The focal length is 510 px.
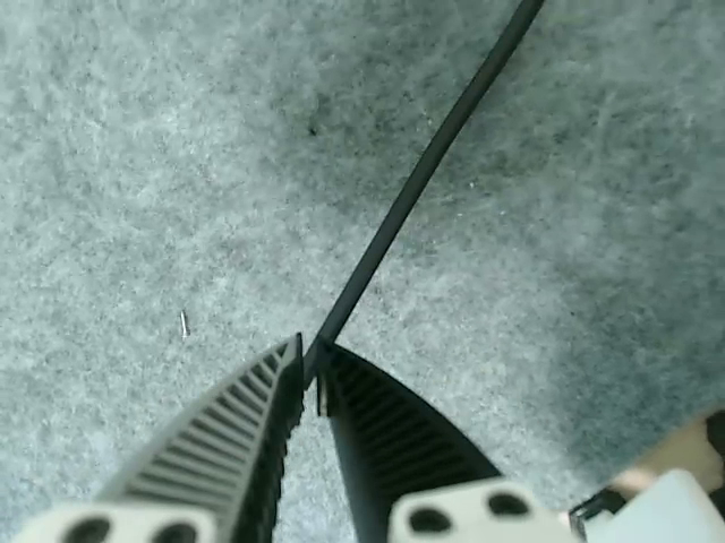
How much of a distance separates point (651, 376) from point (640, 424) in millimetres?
17

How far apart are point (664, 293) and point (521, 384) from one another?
4.8 centimetres

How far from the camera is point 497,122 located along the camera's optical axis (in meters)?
0.135

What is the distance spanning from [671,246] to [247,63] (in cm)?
12.6

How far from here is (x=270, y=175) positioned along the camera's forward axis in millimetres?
146

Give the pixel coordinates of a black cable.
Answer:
[419, 180]

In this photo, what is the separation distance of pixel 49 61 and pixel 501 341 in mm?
152

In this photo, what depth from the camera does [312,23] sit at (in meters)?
0.131

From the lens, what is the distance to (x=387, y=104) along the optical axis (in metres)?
0.136

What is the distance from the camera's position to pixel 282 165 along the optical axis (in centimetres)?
14.4

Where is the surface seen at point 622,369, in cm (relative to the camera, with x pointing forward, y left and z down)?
(15.6, -8.2, 3.0)

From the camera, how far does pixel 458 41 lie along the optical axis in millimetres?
129

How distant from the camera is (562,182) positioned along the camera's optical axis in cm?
14.0

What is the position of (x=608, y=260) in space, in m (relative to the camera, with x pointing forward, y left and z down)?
(0.147, -0.073, -0.002)

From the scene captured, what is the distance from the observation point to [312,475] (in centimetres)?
17.6
